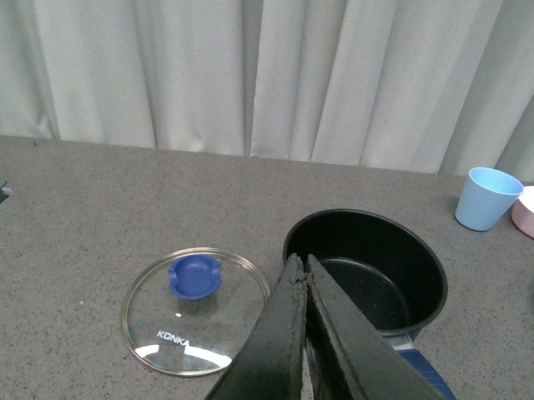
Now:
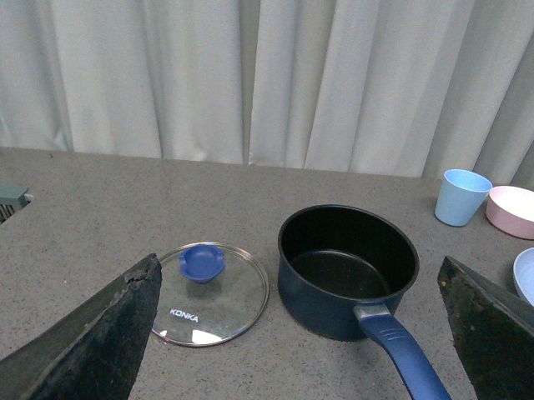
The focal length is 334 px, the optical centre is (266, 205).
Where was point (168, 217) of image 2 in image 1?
[160, 216]
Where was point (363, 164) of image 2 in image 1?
[375, 158]
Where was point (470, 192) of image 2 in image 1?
[498, 194]
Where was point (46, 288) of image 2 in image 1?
[17, 301]
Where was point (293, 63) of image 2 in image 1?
[301, 44]
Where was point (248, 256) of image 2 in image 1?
[248, 264]
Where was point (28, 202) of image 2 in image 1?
[6, 196]
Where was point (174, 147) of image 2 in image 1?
[169, 136]
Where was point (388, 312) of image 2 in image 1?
[412, 346]
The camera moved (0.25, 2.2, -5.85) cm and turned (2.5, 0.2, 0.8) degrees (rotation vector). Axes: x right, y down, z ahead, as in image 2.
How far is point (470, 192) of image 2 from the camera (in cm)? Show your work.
Same point in image 1: (498, 194)
Lens distortion: small
Without the rotation = (498, 194) rotated by (-2.5, -0.2, -0.8) degrees = (496, 205)
Parallax in x = 496 − 470 = 26 px
Pixels from centre = 496 − 266 = 230 px
Depth = (focal length × move right − pixels from centre × move ahead) ÷ parallax = (334 × 0.25 − 230 × (-5.85)) ÷ 26 = (83.5 − (-1345.5)) ÷ 26 = 1429 ÷ 26 = 55.0 cm
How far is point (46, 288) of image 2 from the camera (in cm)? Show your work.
Same point in image 1: (17, 301)
Lens distortion: small
Without the rotation = (17, 301) rotated by (-2.5, -0.2, -0.8) degrees = (13, 321)
Parallax in x = 13 − 46 = -33 px
Pixels from centre = 13 − 266 = -253 px
Depth = (focal length × move right − pixels from centre × move ahead) ÷ parallax = (334 × 0.25 − (-253) × (-5.85)) ÷ (-33) = (83.5 − 1480.05) ÷ (-33) = -1396.55 ÷ (-33) = 42.3 cm
